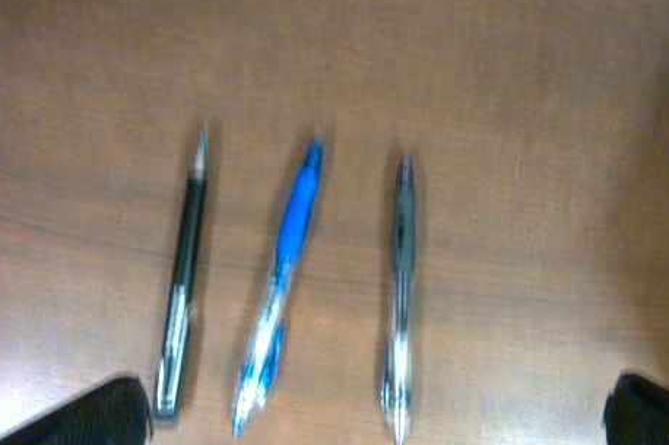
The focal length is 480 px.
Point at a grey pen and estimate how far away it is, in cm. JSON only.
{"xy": [399, 364], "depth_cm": 23.0}
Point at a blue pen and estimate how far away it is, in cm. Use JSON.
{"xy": [265, 345], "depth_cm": 22.2}
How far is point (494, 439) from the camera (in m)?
0.24
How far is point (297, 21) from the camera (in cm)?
22.1
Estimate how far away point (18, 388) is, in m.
0.22
